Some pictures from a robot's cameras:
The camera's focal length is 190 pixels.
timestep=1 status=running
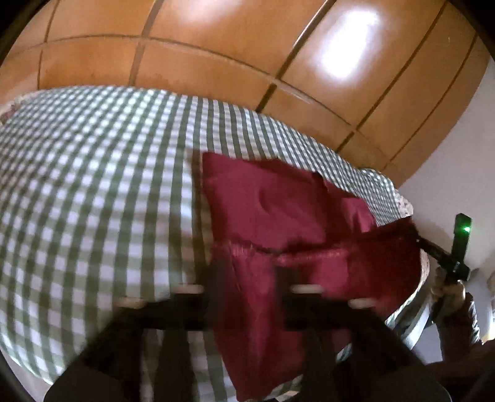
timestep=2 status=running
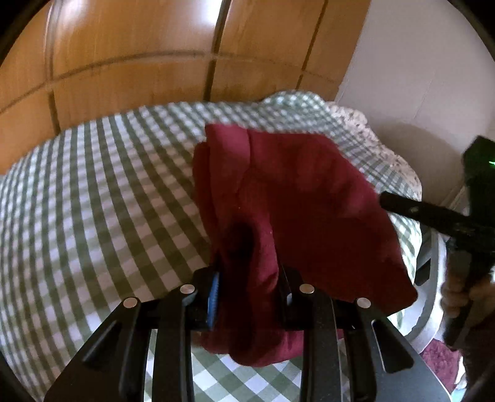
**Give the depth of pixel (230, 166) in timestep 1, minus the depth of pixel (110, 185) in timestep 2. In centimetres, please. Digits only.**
10.8

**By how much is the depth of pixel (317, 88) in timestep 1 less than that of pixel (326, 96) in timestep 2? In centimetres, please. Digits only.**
32.1

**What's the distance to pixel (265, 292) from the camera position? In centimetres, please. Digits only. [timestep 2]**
8.5

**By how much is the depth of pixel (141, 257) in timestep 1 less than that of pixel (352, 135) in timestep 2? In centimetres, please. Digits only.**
38.1

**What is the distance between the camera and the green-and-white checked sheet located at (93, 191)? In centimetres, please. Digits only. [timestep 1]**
17.9

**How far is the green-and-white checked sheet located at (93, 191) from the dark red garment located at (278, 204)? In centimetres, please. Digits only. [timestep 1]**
27.3

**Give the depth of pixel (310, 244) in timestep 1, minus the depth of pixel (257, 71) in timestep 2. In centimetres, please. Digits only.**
-20.2

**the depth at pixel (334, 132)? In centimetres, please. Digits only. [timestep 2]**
51.2

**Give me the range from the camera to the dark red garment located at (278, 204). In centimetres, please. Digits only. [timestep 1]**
29.8

